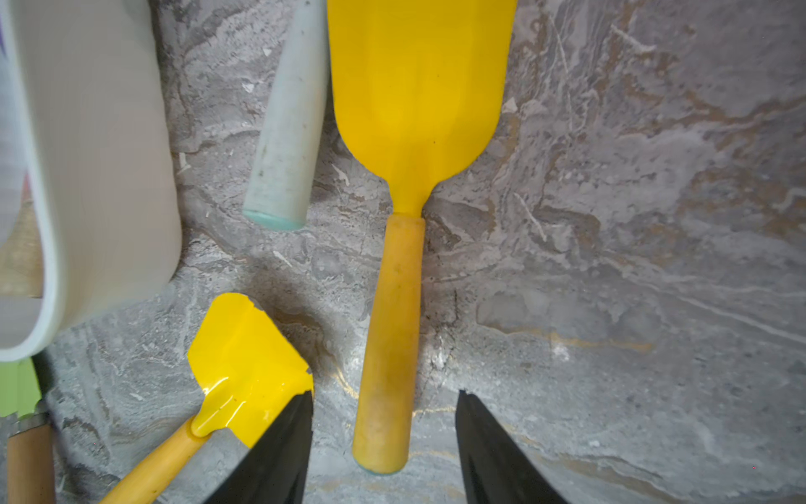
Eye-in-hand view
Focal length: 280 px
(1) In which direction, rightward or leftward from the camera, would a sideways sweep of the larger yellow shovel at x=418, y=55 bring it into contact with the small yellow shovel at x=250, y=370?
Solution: leftward
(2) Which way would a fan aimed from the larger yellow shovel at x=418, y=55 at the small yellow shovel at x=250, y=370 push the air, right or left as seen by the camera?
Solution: left
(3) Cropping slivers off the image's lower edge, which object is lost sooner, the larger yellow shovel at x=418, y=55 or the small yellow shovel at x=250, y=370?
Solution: the small yellow shovel
